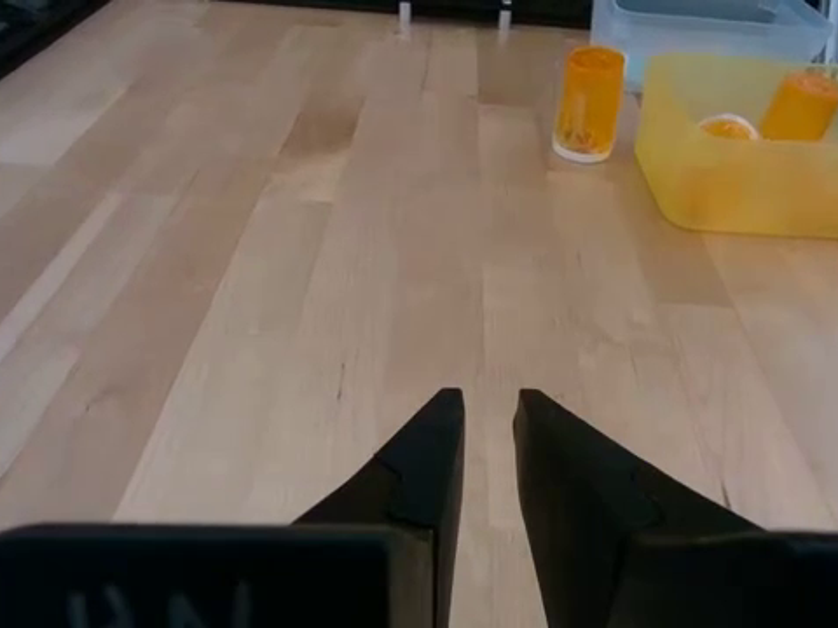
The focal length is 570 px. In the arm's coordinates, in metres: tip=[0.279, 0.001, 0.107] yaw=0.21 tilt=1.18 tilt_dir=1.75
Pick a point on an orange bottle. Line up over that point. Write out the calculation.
Orange bottle: at (805, 103)
Spot straight below the gripper: below the picture
Error right in the picture ≈ 0.247 m
Error up in the picture ≈ 0.321 m
Picture right, in the arm's axes = (cos(yaw), sin(yaw)) = (cos(0.21), sin(0.21)) = (0.978, 0.208)
Picture up, in the arm's axes = (-sin(yaw), cos(yaw)) = (-0.208, 0.978)
Move = error right · picture right + error up · picture up = 0.247 · (0.978, 0.208) + 0.321 · (-0.208, 0.978) = (0.175, 0.365) m
New position = tip + move = (0.279, 0.001) + (0.175, 0.365) = (0.454, 0.366) m
Distance to move = √(0.175² + 0.365²) = 0.405 m
Lined up before moving (within 0.02 m)? 0.405 ≥ 0.02, so no
